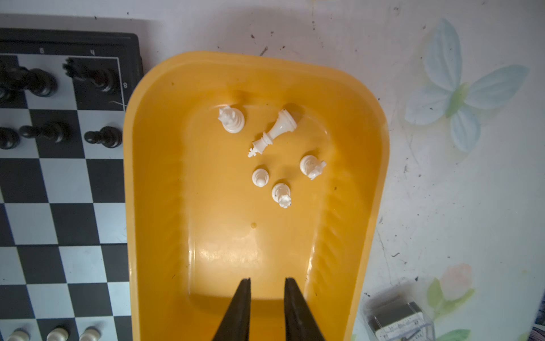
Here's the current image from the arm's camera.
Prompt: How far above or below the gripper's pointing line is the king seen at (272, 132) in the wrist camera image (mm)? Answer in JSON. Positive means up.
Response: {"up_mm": 48}

